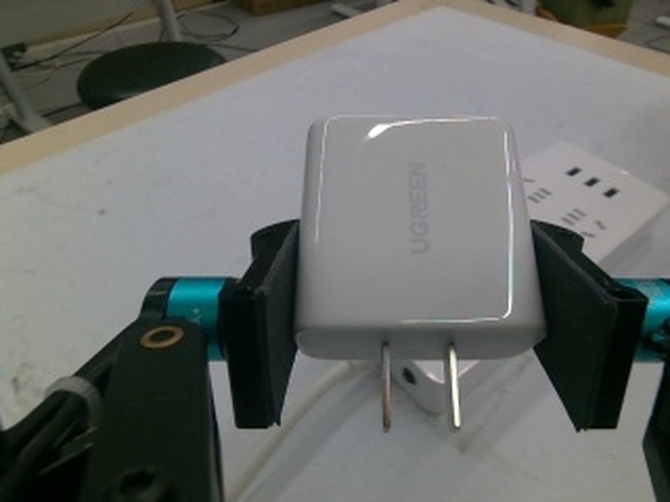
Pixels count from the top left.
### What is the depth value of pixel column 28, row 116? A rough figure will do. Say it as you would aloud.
sixty inches

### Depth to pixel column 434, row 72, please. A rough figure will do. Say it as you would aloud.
eighteen inches

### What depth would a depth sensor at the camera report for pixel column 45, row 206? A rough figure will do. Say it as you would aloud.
thirteen inches

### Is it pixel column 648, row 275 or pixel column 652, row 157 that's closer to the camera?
pixel column 648, row 275

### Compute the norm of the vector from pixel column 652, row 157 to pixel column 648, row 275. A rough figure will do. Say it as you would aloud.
six inches

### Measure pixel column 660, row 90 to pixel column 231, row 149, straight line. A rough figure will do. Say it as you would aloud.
seventeen inches

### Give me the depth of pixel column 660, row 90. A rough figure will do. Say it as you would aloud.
seventeen inches

